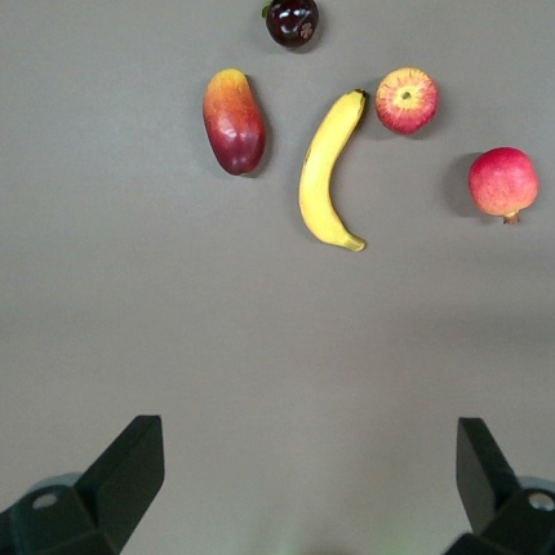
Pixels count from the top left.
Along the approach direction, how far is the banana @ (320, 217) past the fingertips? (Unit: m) 0.442 m
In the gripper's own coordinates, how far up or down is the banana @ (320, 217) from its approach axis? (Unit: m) up by 0.068 m
